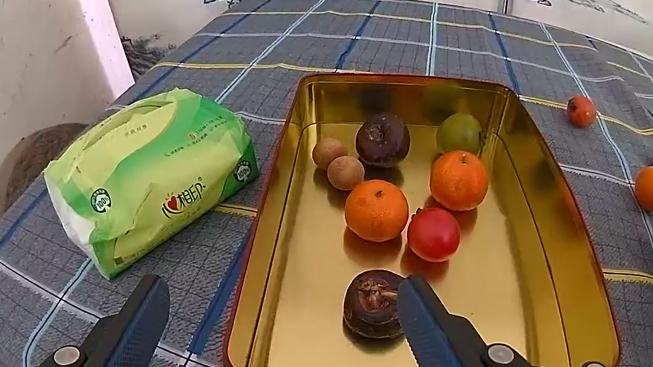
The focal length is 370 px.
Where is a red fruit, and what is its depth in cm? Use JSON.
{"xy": [434, 230], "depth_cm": 19.1}
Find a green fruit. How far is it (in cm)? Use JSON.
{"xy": [461, 133], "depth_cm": 24.5}
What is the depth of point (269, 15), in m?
0.580
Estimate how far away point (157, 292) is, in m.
0.100
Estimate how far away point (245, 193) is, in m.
0.265
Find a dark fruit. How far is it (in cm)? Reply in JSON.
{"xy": [384, 135], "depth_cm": 25.7}
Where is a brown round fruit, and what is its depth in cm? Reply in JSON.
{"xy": [344, 171], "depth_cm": 24.4}
